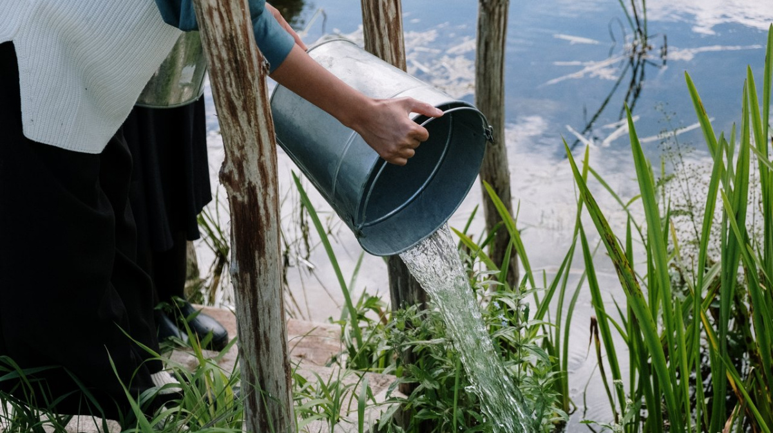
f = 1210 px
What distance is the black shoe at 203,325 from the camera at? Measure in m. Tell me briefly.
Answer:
Depth: 2.54 m.
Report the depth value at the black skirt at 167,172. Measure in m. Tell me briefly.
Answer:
About 2.36 m from the camera.
